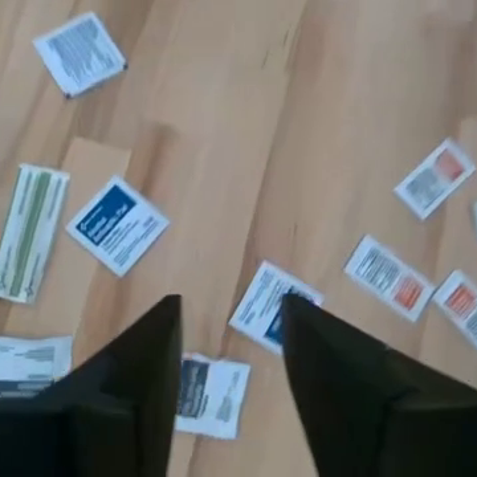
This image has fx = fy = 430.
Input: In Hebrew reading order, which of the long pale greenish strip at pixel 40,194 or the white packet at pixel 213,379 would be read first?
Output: The white packet.
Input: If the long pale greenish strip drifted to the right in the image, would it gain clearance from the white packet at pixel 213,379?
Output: No.
